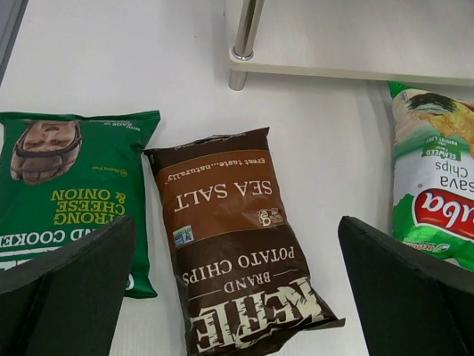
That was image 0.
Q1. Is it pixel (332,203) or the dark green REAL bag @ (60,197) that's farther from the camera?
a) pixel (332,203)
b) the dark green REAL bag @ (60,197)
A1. a

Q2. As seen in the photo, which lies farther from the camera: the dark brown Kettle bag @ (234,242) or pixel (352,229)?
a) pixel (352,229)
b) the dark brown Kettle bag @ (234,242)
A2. b

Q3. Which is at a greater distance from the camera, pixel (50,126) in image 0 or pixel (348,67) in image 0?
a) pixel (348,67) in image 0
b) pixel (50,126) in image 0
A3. a

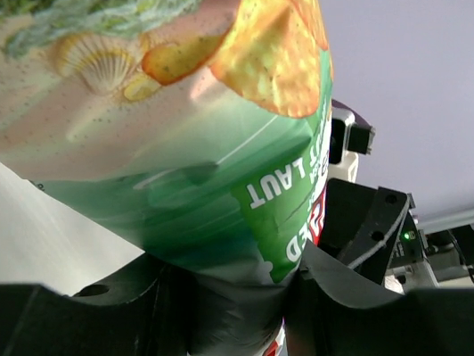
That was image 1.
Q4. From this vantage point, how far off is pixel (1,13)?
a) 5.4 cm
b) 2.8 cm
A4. a

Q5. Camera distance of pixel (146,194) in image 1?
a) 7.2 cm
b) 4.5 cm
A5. a

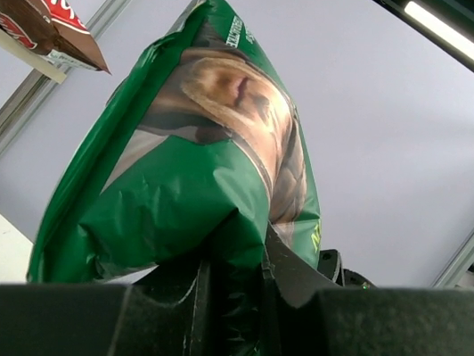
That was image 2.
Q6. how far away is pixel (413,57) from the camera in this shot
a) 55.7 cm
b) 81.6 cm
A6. b

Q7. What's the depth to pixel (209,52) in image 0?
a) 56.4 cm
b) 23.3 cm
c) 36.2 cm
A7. a

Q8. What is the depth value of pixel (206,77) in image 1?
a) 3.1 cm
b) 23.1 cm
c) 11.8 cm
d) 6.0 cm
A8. d

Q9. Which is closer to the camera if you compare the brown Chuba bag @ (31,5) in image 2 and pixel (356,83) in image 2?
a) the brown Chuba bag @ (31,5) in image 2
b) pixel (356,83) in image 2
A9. a

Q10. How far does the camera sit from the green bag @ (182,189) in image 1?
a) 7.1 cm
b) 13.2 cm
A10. a

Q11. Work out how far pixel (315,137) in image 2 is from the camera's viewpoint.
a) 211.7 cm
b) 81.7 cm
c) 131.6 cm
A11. b

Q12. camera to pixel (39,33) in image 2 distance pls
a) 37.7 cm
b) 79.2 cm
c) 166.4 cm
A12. a

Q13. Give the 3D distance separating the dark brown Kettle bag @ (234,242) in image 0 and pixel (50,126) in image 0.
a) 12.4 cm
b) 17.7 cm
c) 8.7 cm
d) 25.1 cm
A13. d

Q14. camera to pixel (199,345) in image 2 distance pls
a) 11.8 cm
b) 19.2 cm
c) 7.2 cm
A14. c

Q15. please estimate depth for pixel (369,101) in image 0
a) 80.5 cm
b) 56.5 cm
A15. b

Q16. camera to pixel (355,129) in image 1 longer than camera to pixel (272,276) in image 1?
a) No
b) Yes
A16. b

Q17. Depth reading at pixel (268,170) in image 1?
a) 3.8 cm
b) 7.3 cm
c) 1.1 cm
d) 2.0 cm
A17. b

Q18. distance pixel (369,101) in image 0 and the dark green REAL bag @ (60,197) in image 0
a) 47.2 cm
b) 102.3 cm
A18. a

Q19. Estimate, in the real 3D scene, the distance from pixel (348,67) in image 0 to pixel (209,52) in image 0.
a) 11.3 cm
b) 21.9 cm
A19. b

